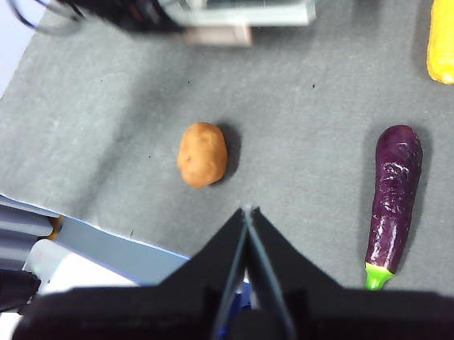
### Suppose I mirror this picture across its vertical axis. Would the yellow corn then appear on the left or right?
Left

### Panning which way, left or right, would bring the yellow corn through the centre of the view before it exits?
Right

